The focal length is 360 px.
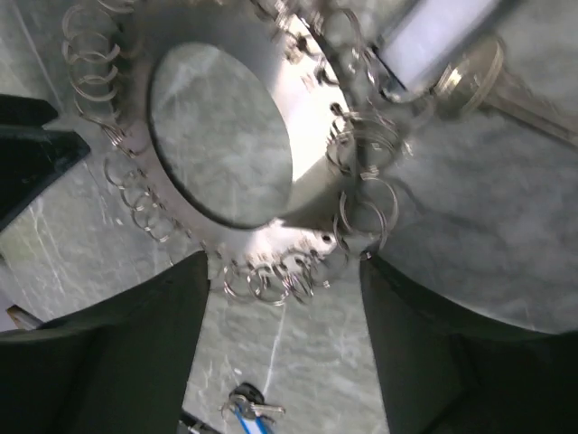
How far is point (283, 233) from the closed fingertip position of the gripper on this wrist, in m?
0.023

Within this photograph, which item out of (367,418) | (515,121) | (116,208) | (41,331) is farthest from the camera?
(116,208)

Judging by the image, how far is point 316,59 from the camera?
0.392 feet

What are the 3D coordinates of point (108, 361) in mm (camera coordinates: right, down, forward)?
(-37, 29, 70)

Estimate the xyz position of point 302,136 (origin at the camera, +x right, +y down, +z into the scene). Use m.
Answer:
(0.002, -0.030, 0.138)

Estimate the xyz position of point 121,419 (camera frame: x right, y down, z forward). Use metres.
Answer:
(-0.038, 0.045, 0.077)

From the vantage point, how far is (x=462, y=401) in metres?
0.061

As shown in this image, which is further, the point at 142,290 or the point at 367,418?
the point at 367,418

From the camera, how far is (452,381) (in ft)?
0.199

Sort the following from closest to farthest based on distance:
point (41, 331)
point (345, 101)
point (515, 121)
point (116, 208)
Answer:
point (41, 331) → point (515, 121) → point (345, 101) → point (116, 208)

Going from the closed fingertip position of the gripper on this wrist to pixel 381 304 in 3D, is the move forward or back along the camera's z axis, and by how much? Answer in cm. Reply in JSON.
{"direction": "back", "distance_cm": 3.9}

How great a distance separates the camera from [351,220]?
14.5 cm

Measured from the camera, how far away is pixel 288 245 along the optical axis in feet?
0.564

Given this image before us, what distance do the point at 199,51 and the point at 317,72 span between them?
5.4cm

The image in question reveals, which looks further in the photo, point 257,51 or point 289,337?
point 289,337

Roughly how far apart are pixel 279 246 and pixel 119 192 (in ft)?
0.412

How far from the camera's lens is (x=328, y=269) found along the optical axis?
166mm

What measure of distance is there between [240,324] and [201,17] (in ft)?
0.581

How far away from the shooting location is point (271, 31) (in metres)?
0.123

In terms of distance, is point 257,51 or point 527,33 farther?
point 257,51

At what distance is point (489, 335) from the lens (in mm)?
63

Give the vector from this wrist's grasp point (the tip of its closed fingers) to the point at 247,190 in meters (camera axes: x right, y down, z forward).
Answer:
(-0.018, -0.030, 0.019)

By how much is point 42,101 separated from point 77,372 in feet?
0.693

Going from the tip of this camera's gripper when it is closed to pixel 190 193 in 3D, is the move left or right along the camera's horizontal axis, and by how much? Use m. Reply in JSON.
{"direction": "left", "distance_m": 0.052}

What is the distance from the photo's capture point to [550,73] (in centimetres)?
8.9

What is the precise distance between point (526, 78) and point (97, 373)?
0.397ft

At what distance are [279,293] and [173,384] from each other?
0.093m
